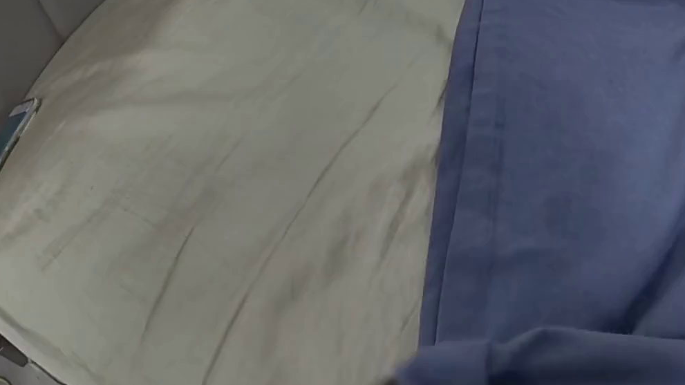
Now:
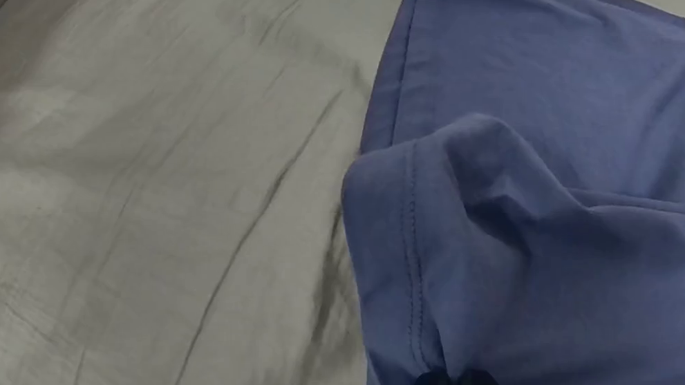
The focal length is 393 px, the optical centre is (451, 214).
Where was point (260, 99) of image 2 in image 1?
[360, 50]
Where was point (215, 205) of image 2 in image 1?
[324, 120]
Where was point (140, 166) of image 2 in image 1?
[258, 97]
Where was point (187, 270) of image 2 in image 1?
[297, 164]
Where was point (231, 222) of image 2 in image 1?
[337, 131]
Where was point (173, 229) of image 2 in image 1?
[287, 137]
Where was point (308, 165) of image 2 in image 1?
[402, 92]
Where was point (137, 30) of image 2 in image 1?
[248, 8]
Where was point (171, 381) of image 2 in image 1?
[271, 246]
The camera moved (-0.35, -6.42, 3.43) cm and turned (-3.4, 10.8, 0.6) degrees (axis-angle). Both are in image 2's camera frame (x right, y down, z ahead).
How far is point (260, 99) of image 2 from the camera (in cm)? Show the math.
In image 1: (360, 50)
Lens distortion: too large to triangulate
Depth by eye ≈ 19.9 cm
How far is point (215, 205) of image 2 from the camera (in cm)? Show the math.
In image 1: (324, 120)
Lens distortion: too large to triangulate
Depth by eye ≈ 16.8 cm
